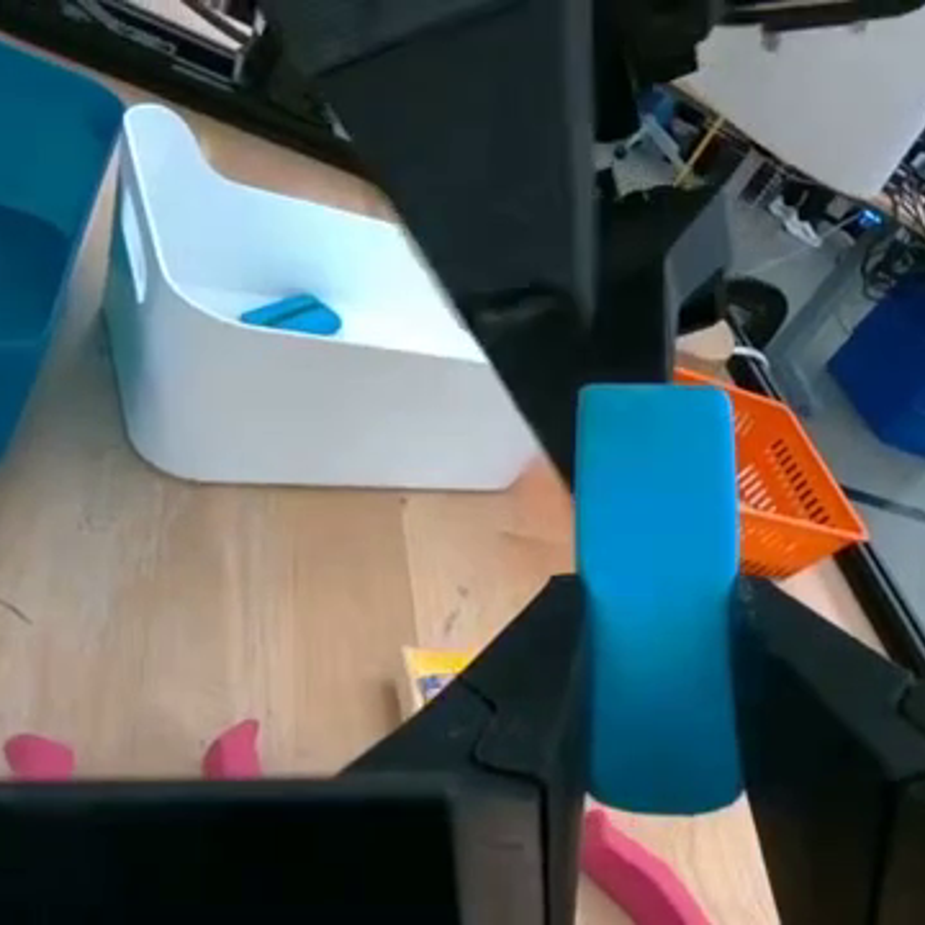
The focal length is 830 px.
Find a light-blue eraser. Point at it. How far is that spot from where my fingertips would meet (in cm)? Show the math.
Where the fingertips would meet: pixel (656, 606), depth ≈ 10.9 cm
Light-blue eraser: pixel (653, 427), depth ≈ 10.7 cm
Ahead = object depth − fingertip depth = 10.7 − 10.9 = -0.2 cm
Right of the fingertips ≈ 0.0 cm
Down from the fingertips ≈ -2.3 cm
Total distance = √(ahead² + right² + down²) = √((-0.2)² + 0.0² + (-2.3)²) = 2.3 cm
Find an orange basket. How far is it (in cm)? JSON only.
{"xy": [802, 525], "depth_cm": 42.5}
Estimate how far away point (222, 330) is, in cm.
26.4
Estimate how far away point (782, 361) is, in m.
3.254
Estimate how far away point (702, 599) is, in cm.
10.0
